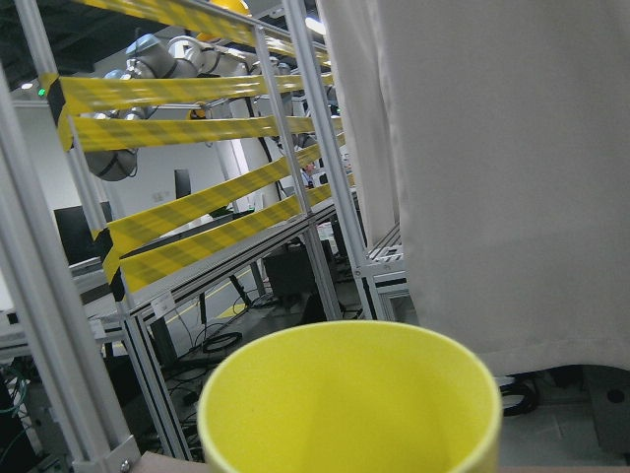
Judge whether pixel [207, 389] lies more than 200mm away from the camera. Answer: nope
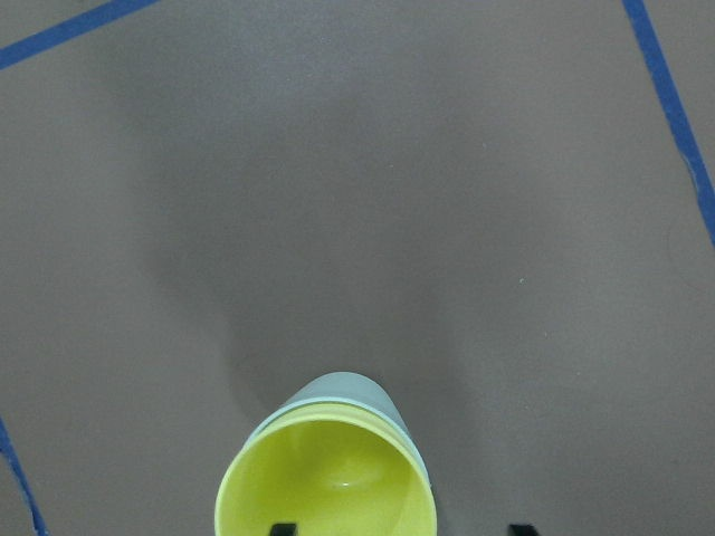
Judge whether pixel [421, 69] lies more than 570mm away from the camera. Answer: nope
